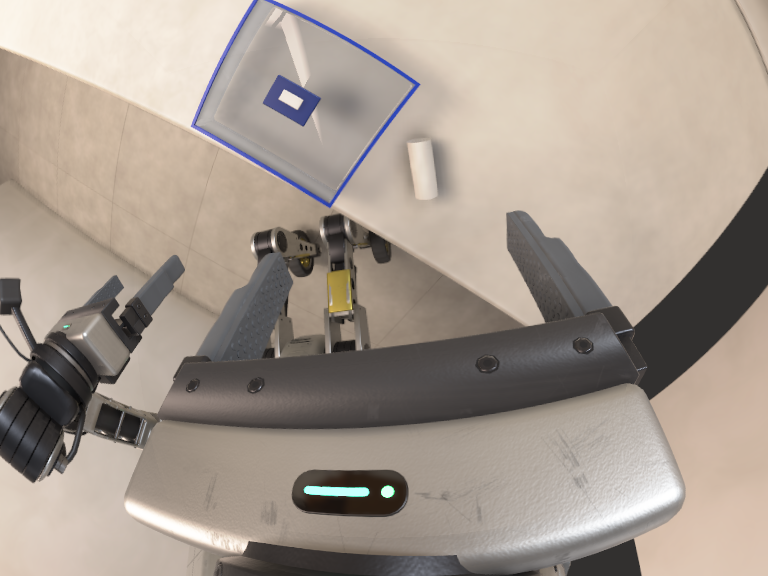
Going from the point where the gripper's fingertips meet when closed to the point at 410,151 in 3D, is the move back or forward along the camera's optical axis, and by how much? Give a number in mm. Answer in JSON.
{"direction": "forward", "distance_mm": 281}

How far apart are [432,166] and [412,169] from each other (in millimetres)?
30

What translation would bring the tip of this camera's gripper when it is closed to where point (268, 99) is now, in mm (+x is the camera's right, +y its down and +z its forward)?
(-159, -234, 205)

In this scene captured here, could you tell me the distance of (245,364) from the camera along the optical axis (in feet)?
0.238

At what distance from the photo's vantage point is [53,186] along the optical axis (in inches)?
47.25

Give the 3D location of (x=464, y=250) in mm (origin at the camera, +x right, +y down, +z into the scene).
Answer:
(145, -68, 558)

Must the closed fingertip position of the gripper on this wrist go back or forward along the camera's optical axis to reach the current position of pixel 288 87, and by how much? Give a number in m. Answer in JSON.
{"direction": "forward", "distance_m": 0.196}

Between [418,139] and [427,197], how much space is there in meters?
0.090

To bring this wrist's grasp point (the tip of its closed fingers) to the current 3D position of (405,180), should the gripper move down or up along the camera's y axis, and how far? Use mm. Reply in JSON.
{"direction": "up", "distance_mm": 153}

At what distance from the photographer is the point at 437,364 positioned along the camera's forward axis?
61mm

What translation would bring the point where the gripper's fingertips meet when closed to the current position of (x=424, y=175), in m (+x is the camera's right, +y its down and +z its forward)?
(0.056, -0.147, 0.295)

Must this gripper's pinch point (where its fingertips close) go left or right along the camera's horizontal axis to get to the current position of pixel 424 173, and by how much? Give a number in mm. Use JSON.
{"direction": "right", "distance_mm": 55}

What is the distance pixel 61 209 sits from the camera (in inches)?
51.32

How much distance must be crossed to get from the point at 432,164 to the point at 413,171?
0.100 ft

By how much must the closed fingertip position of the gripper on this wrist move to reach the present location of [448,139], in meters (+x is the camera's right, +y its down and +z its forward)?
(0.095, -0.208, 0.292)

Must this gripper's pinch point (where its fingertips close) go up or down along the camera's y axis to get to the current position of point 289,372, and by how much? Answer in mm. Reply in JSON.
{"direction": "down", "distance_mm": 38}

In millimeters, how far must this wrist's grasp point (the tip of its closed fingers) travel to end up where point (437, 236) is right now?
409

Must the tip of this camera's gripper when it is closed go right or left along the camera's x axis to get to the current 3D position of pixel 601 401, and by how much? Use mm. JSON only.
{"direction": "right", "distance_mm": 34}

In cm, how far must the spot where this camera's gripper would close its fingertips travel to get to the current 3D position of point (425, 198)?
34.2

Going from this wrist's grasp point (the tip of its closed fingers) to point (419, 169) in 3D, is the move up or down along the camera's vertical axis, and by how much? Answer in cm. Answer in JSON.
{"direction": "up", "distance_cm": 15.5}
